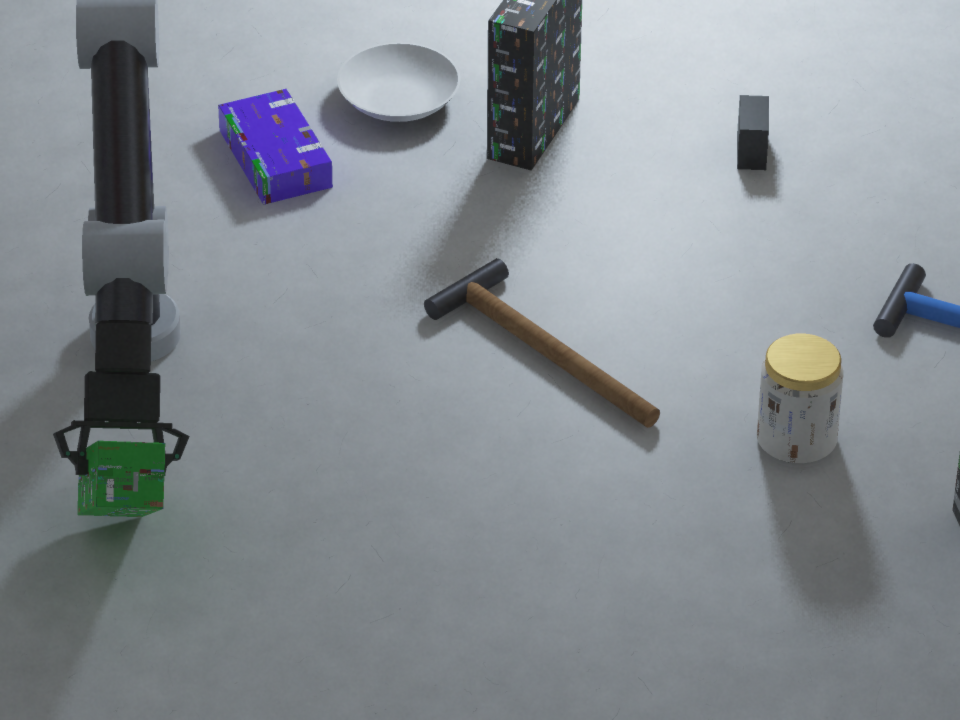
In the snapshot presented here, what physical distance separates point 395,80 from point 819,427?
0.85 m

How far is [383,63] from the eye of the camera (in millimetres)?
4565

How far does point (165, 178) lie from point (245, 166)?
0.10 metres

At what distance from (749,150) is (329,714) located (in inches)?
40.44

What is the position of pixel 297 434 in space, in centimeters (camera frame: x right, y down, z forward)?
(-20.3, 8.3, 407.0)

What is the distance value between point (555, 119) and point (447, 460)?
60.2 centimetres

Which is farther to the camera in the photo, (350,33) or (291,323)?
(350,33)

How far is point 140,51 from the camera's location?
396.4 cm

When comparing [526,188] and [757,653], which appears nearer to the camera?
[757,653]

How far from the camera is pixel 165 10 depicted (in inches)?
184.15

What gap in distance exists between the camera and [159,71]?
4579mm

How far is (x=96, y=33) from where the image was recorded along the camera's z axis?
3.96 metres

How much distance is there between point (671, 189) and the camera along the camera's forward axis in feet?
14.45

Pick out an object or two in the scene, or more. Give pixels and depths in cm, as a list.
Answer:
- hammer [536,337]: 416.2 cm

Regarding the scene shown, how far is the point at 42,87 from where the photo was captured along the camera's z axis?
4.55 metres

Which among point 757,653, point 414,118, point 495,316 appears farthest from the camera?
point 414,118

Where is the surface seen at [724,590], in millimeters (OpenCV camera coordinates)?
(260, 245, 3887)

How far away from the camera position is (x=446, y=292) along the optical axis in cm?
421.5
